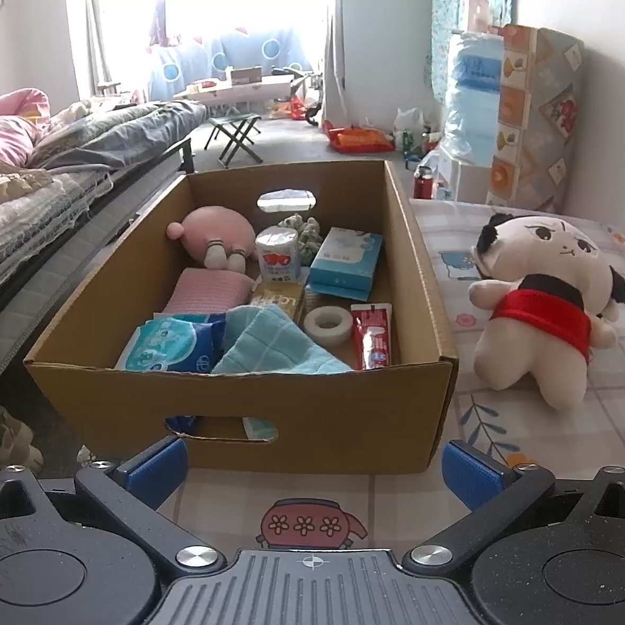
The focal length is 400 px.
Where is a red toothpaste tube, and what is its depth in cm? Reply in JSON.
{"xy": [370, 318], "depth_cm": 37.9}
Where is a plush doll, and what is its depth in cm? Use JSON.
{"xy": [550, 287], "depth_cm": 29.1}
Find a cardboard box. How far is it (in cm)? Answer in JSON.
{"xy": [367, 421], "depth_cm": 22.7}
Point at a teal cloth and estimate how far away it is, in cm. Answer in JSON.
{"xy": [262, 340], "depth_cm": 32.5}
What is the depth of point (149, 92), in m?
3.026
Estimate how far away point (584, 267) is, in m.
0.290
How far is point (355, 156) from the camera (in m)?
2.122
